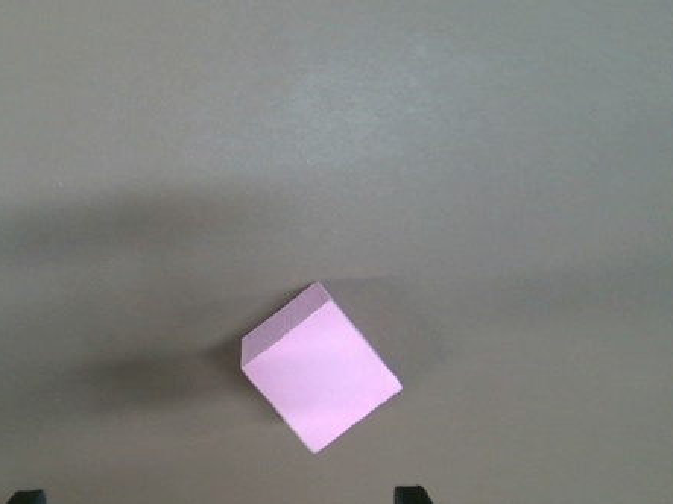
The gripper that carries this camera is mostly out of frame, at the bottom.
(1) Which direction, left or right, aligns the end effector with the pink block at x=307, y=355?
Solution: Right, no doubt.
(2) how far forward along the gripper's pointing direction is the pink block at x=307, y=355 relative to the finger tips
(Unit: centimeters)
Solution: The pink block at x=307, y=355: 13.8 cm.
